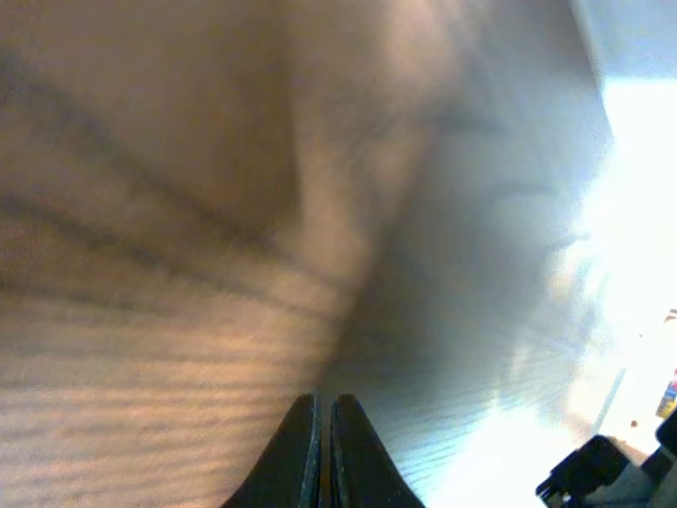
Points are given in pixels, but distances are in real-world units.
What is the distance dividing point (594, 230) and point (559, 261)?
0.07 meters

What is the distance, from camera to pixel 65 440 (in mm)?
97

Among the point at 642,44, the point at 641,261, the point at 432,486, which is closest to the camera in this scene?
the point at 642,44

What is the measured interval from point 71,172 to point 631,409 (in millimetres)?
1266

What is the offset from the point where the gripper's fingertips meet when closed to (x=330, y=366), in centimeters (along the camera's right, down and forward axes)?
(0.1, 0.5, 6.6)

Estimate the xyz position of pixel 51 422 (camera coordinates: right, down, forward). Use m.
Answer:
(-0.060, 0.035, 0.093)

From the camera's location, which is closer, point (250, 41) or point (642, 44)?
point (250, 41)

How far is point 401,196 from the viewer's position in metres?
0.16

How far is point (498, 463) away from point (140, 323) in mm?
387

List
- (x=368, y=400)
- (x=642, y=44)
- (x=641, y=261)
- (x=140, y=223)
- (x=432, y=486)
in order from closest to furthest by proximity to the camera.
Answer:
(x=140, y=223) → (x=368, y=400) → (x=642, y=44) → (x=432, y=486) → (x=641, y=261)

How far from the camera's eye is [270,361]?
0.449 ft

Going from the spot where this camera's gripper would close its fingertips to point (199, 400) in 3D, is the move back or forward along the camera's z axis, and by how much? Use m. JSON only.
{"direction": "forward", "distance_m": 0.026}

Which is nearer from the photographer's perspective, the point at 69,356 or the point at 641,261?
the point at 69,356

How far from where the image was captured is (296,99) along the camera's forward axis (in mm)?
112

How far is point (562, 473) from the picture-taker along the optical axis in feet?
1.03

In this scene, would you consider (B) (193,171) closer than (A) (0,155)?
No

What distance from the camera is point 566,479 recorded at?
0.31 m

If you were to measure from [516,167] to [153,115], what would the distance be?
7.01 inches

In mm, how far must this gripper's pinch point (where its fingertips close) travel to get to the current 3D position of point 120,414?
48

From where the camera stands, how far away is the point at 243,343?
12.6 cm

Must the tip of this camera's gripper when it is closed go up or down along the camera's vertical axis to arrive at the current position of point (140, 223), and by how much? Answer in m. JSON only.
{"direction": "up", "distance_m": 0.040}

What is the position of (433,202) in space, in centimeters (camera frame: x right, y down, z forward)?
(3.5, -1.9, 17.3)

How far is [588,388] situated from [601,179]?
0.43 meters

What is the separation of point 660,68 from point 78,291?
1.002ft

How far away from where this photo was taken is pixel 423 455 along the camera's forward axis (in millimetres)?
258

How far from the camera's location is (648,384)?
107.0 cm

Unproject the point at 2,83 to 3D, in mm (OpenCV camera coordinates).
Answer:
(-53, -27, 69)
